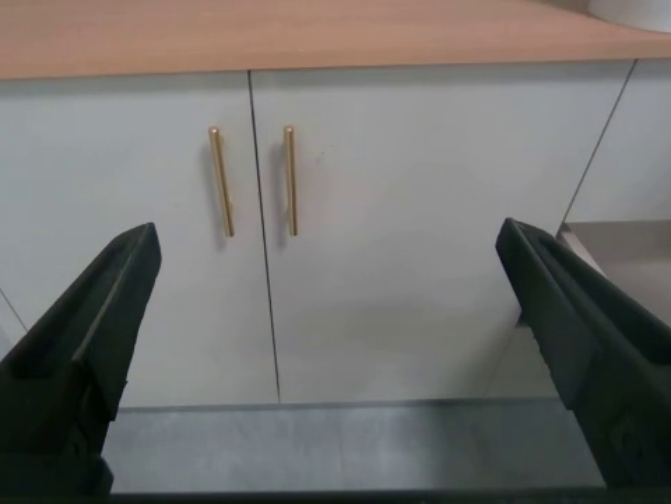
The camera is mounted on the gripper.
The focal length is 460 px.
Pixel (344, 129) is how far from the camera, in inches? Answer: 20.1 inches
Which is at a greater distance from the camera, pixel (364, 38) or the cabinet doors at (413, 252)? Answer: the cabinet doors at (413, 252)
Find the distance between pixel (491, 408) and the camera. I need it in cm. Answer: 101.6 centimeters
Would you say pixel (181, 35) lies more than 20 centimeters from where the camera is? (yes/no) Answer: yes
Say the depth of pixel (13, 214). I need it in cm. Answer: 54.4 centimeters
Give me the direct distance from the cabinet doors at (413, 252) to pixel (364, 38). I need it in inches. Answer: 11.5 inches
